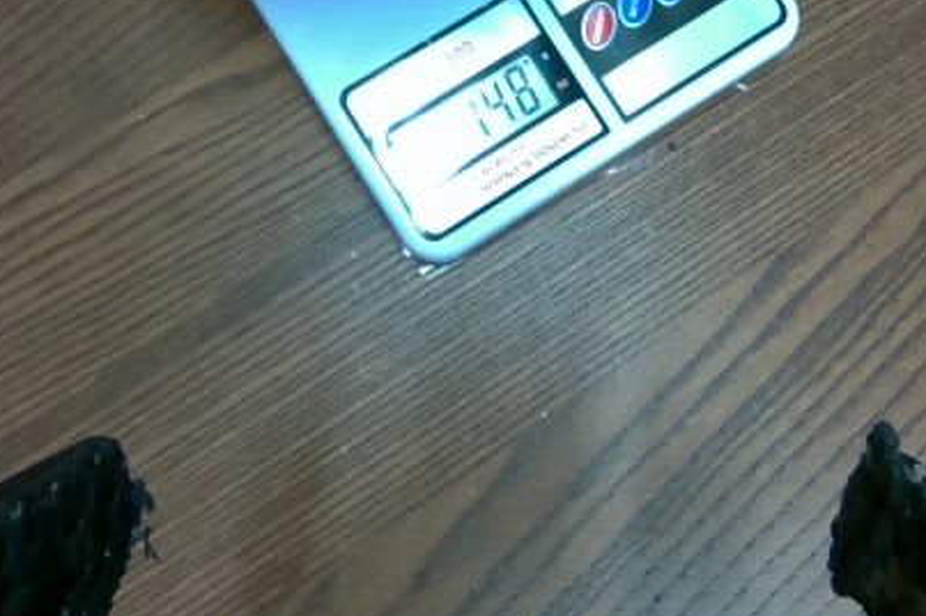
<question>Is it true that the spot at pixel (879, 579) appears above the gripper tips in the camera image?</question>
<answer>Nope.</answer>
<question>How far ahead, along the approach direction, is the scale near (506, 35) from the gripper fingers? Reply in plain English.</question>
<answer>The along-axis distance from the fingertips to the scale near (506, 35) works out to 16.9 centimetres.</answer>
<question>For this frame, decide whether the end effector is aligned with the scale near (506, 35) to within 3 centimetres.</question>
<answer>Yep</answer>
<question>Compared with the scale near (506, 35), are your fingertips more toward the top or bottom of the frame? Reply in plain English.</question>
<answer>The fingertips are closer to the bottom edge than the scale near (506, 35).</answer>
